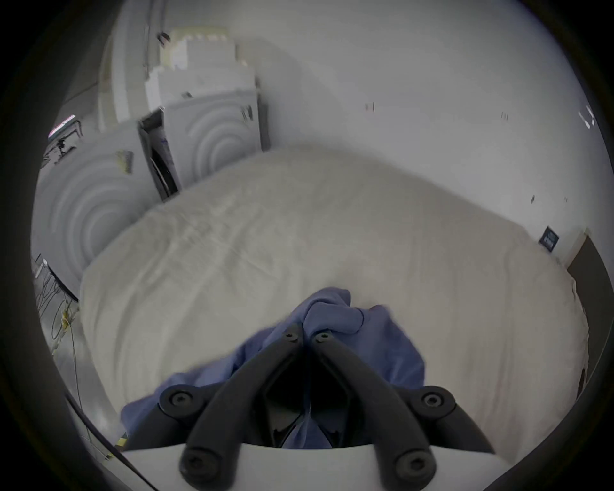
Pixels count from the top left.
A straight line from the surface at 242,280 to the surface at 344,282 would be 174 mm long.
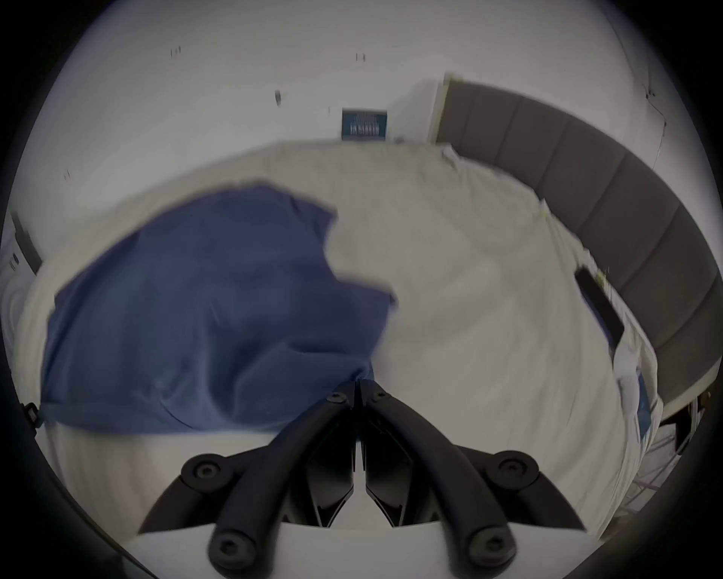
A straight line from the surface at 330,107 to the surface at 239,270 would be 700 mm long.
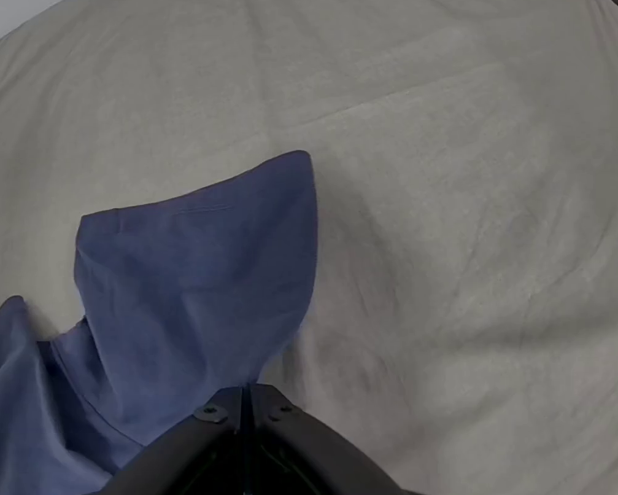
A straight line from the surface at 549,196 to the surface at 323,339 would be 175 mm long.
